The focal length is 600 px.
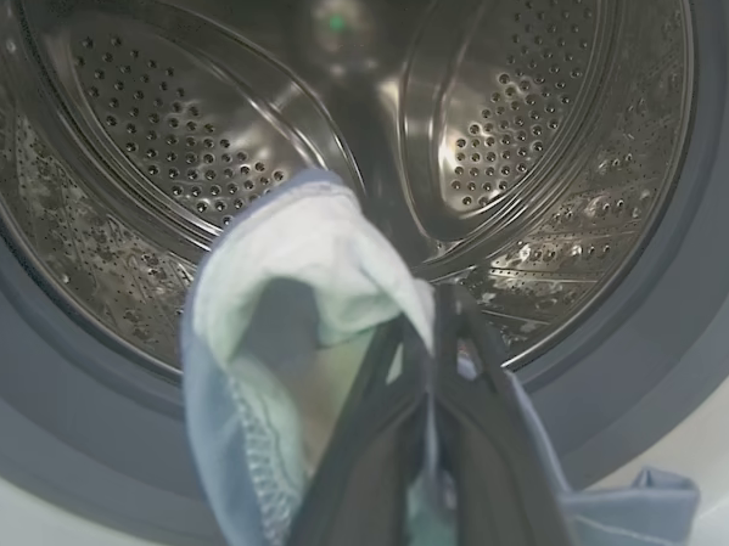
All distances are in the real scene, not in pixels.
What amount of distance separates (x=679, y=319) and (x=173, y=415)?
0.234m

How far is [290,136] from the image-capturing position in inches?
21.24

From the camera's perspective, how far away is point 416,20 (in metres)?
0.489

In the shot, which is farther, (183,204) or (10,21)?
(183,204)

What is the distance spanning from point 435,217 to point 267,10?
23.9 centimetres

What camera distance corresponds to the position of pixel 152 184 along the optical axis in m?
0.535

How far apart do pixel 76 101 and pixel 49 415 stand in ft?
1.108

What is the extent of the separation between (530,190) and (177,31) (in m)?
0.343

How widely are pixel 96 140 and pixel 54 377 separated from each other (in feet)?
1.016

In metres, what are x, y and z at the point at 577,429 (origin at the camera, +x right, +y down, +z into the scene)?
(0.095, 0.071, 0.260)

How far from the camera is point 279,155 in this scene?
548mm

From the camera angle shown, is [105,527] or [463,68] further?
[463,68]

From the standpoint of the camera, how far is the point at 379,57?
0.503 metres

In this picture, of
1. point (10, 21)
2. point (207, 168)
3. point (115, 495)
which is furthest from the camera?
point (207, 168)

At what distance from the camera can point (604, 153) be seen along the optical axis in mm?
518

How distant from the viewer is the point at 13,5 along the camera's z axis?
45.1 cm

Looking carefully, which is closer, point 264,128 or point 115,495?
point 115,495

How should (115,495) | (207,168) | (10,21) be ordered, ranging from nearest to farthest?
(115,495) < (10,21) < (207,168)

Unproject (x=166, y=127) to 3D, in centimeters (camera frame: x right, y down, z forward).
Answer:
(-16.6, -12.3, 52.3)

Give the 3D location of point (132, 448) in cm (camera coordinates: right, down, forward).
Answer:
(-9.5, 7.2, 26.4)

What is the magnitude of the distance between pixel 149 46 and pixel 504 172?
327mm

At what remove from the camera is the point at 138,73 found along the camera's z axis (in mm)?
498

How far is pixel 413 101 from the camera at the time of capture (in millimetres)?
525
